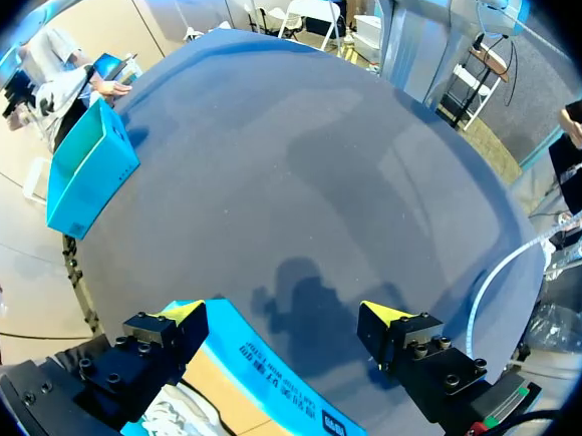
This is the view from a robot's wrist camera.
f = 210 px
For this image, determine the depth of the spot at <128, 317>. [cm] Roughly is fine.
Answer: Roughly 31 centimeters from the viewpoint.
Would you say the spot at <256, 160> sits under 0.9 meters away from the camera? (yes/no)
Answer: yes
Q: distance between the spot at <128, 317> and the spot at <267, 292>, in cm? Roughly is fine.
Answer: That's roughly 32 centimeters.
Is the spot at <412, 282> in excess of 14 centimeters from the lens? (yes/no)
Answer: yes
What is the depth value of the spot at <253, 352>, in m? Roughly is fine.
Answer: It's 0.23 meters away.
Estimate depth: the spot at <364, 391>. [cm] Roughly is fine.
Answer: The camera is 25 centimeters from the spot at <364, 391>.
